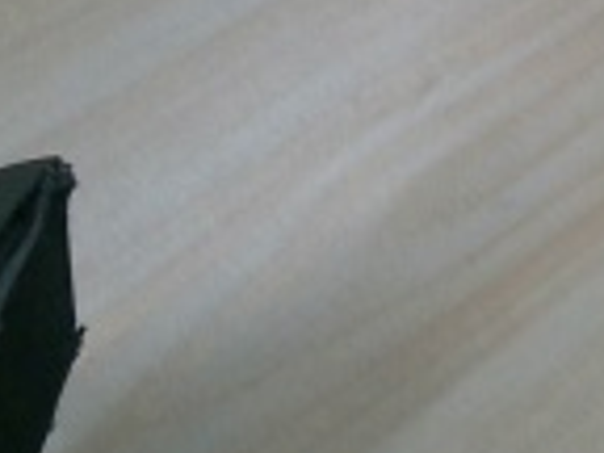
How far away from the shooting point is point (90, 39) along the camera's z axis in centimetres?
14.5

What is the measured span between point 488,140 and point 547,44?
0.078 ft

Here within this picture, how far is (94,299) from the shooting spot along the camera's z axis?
13.1cm

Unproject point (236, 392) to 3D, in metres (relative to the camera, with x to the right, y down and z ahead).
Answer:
(-0.009, 0.023, 0.129)

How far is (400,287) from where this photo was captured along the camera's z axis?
0.139m

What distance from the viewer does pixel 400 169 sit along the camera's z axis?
0.146 m

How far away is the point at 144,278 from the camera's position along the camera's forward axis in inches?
5.23

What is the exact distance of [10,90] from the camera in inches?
5.52

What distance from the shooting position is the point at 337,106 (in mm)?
148

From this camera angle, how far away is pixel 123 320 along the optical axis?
5.13 inches

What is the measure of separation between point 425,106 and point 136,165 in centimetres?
4.8

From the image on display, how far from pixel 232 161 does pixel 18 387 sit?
2.66 inches

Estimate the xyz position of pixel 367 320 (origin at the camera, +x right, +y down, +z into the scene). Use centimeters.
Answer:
(1.0, 1.4, 13.6)

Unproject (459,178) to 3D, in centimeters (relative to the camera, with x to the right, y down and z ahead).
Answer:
(2.5, -0.8, 14.7)

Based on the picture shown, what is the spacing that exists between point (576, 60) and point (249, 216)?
66mm

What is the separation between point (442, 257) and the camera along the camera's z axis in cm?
14.1

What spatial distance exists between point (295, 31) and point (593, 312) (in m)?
0.066
